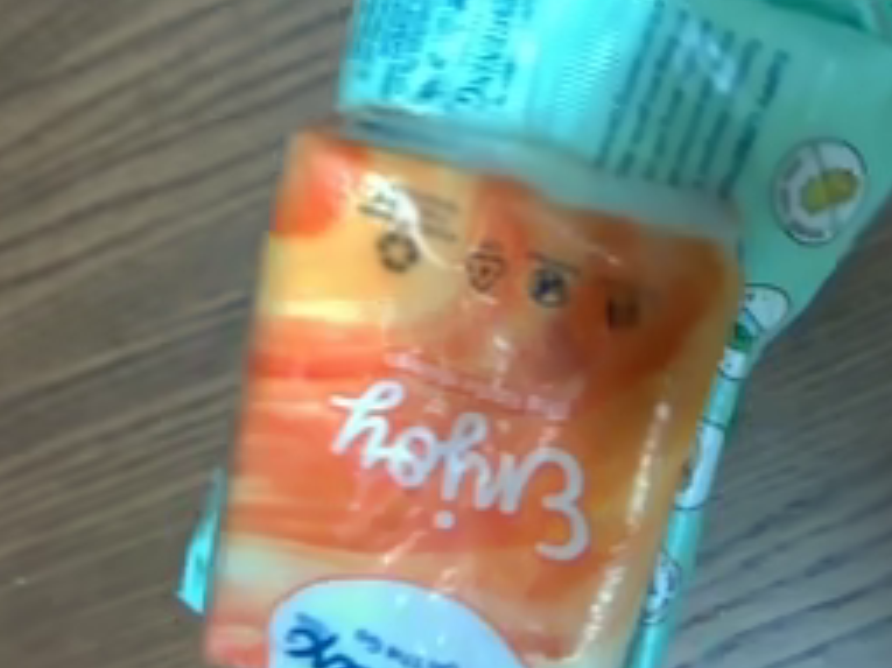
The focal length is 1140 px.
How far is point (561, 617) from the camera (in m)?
0.13
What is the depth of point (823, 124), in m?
0.14
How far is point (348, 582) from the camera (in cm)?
13.7
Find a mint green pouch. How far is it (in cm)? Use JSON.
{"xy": [585, 26], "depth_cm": 14.1}
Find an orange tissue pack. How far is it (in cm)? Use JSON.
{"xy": [501, 292], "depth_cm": 12.5}
